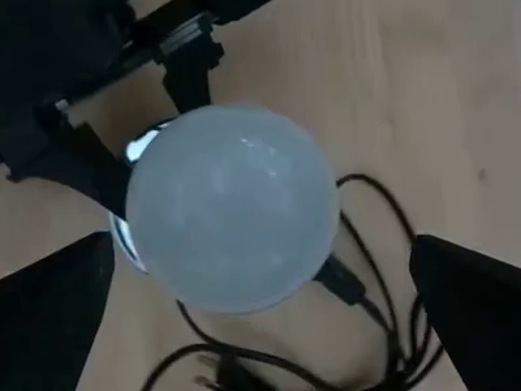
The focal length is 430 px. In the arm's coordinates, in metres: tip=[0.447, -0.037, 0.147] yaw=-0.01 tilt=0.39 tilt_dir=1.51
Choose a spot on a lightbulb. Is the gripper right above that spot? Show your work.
Lightbulb: pixel (232, 198)
Where the gripper would land: (235, 213)
Offset right in the image ≈ -0.007 m
Offset up in the image ≈ 0.012 m
Image right, in the arm's axes = (cos(yaw), sin(yaw)) = (cos(-0.01), sin(-0.01)) = (1.000, -0.010)
Image up, in the arm's axes = (-sin(yaw), cos(yaw)) = (0.010, 1.000)
Move = offset right × image right + offset up × image up = -0.007 × (1.000, -0.010) + 0.012 × (0.010, 1.000) = (-0.007, 0.012) m
Target = tip + move = (0.447, -0.037) + (-0.007, 0.012) = (0.440, -0.025) m
Distance to move = √((-0.007)² + 0.012²) = 0.014 m
Lined up (within 0.02 m)? 0.014 < 0.02, so yes
